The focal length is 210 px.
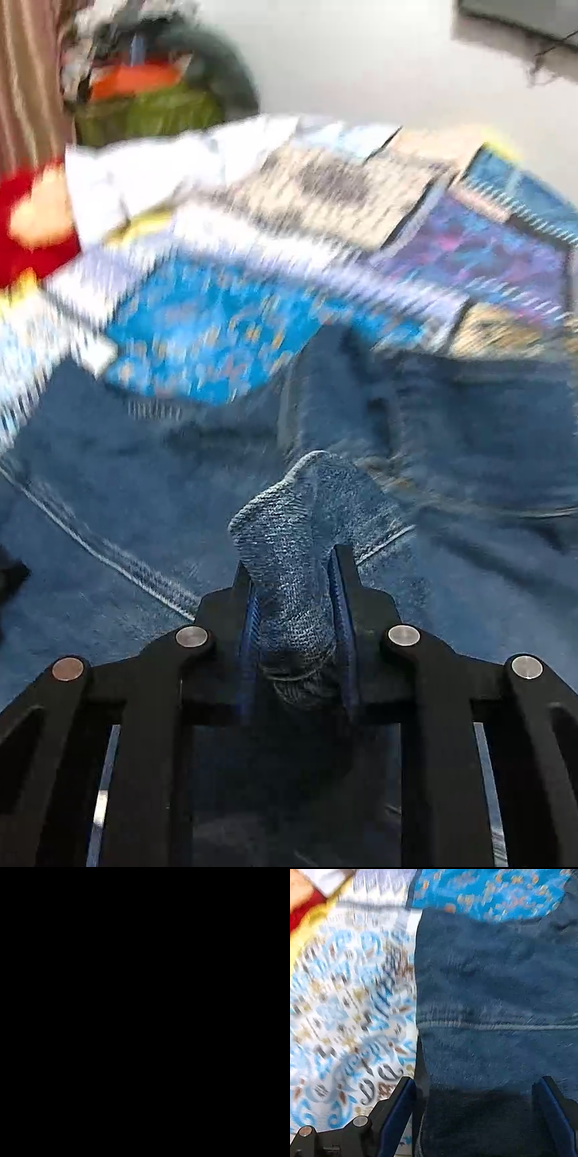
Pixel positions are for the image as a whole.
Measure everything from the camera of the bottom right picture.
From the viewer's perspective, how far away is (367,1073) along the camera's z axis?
13.8cm

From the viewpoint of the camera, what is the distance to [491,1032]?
0.127m

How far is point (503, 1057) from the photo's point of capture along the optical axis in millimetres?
120

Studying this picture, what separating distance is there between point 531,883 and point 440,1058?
0.236 metres

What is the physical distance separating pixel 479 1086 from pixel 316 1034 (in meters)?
0.112

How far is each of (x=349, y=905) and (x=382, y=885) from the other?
50 mm

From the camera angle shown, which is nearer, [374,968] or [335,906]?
[374,968]

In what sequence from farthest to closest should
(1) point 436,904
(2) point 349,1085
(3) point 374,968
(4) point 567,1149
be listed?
(1) point 436,904 → (3) point 374,968 → (2) point 349,1085 → (4) point 567,1149

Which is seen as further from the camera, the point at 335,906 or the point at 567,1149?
the point at 335,906

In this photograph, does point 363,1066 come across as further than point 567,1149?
Yes

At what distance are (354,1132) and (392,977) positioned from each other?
0.126m

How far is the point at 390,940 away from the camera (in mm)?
180

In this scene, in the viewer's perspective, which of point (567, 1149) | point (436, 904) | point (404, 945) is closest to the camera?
point (567, 1149)

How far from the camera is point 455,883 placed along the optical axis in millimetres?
214

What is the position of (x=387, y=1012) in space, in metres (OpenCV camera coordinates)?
(-0.036, -0.001, 0.158)

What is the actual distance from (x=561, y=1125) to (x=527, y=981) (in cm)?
10.5

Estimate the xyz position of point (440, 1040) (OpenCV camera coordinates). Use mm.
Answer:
(4, 17, 125)

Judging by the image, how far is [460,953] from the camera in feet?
0.481

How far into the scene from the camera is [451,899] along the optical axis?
0.212m

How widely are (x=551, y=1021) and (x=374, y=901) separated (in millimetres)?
220

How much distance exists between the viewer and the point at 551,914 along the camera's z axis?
16.2 cm

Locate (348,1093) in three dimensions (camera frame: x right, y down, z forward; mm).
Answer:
(-62, 53, 128)

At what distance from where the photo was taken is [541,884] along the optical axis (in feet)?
0.646
